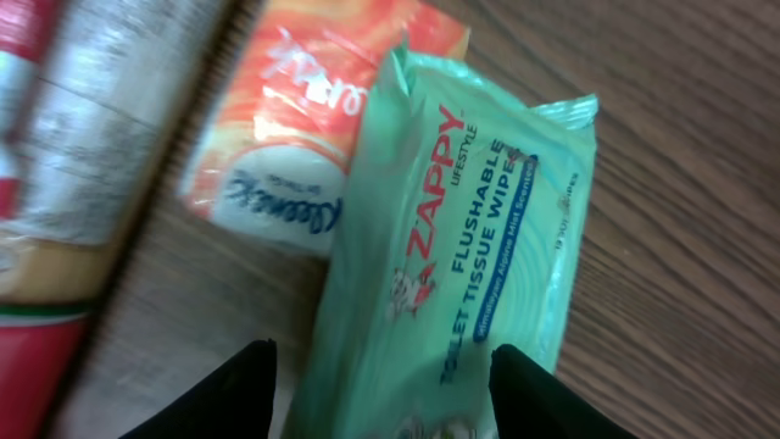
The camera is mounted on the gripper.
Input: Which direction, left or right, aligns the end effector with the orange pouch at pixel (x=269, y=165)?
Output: left
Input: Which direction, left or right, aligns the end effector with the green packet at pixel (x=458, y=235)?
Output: right
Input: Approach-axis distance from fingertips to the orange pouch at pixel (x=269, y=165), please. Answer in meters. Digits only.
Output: 0.019
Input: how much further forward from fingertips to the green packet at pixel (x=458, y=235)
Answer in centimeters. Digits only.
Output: 1.0
